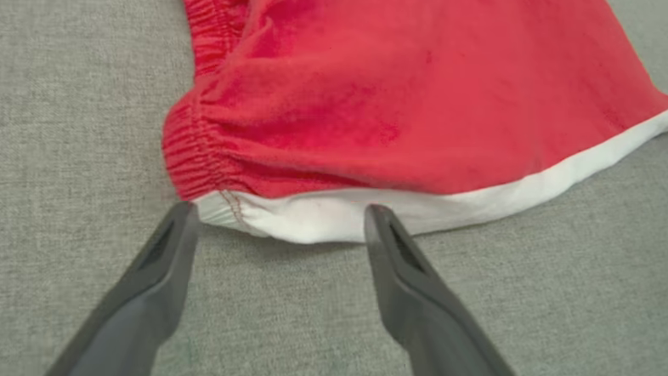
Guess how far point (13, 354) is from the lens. 10.6 centimeters.
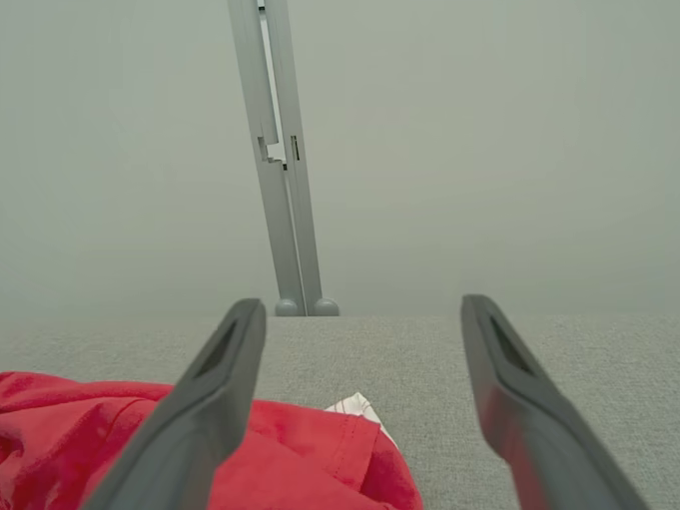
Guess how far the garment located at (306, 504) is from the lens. 19.4 centimeters.
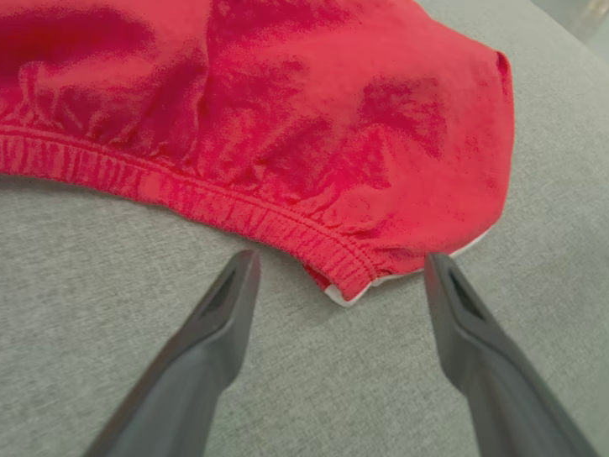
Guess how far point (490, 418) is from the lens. 6.7 centimeters.
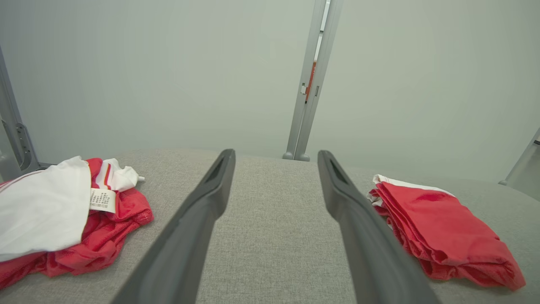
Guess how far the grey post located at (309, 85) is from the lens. 69.8 centimeters.
